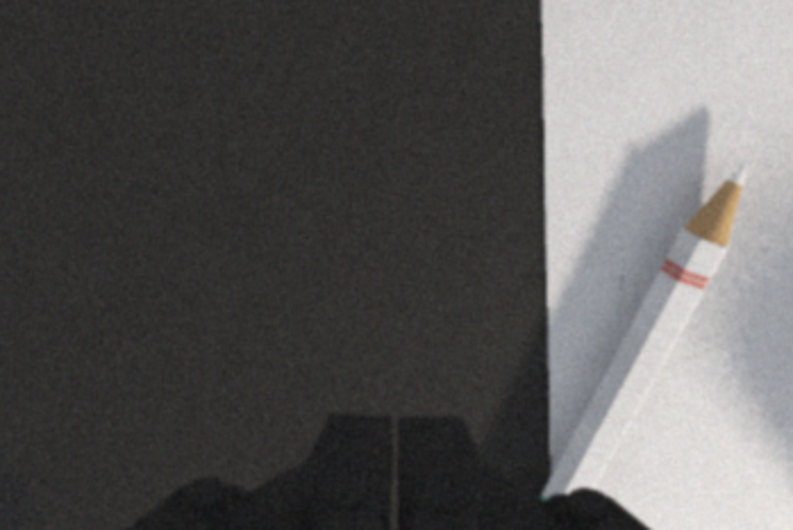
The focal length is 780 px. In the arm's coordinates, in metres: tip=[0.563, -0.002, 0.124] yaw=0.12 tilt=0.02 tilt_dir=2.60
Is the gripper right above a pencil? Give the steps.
Pencil: pixel (648, 340)
Where the gripper would land: (399, 316)
Gap right in the image ≈ 0.045 m
Gap up in the image ≈ 0.001 m
Image right, in the arm's axes = (cos(yaw), sin(yaw)) = (cos(0.12), sin(0.12)) = (0.993, 0.120)
Image up, in the arm's axes = (-sin(yaw), cos(yaw)) = (-0.120, 0.993)
Move = gap right × image right + gap up × image up = 0.045 × (0.993, 0.120) + 0.001 × (-0.120, 0.993) = (0.045, 0.006) m
Goal = tip + move = (0.563, -0.002) + (0.045, 0.006) = (0.608, 0.004) m
Distance to move = √(0.045² + 0.006²) = 0.045 m
Lined up (within 0.02 m)? 0.045 ≥ 0.02, so no
